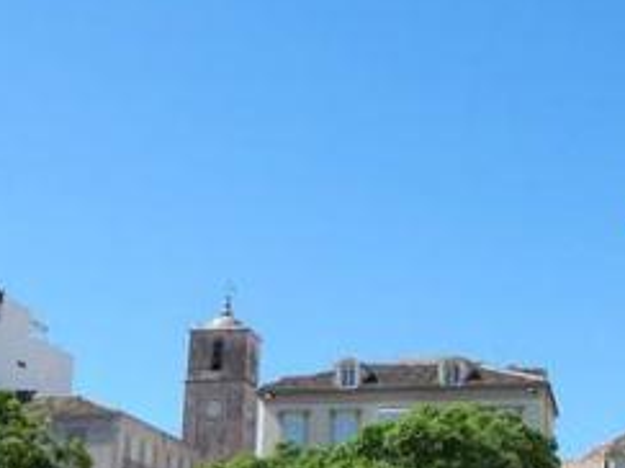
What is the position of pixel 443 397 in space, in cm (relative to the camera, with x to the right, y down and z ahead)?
(618, 769, 5644)

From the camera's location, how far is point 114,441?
190ft

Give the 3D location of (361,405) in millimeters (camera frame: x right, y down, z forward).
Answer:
(2345, 8156, 57349)

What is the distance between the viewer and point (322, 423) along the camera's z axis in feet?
188

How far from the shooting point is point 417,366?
2287 inches

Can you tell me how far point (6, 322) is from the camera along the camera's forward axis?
64434 mm

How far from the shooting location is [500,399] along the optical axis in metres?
55.3

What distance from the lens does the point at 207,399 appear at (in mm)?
71753

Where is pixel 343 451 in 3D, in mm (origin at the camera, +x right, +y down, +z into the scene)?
(1060, 7390, 40880)

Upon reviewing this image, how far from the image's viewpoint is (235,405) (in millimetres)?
71275

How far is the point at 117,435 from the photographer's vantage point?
58.1 meters

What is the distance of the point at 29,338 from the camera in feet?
221
